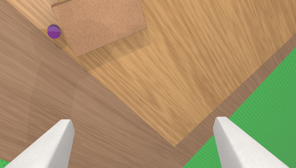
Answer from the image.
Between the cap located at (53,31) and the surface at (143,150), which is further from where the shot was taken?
The surface at (143,150) is the farther one.
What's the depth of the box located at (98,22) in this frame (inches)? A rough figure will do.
Close to 11 inches.
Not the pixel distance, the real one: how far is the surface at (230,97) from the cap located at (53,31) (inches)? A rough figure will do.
Looks like 15 inches.
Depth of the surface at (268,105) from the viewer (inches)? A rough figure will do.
74 inches from the camera.
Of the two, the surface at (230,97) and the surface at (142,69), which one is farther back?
My answer is the surface at (230,97).
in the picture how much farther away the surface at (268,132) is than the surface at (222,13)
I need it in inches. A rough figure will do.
The gap is 66 inches.
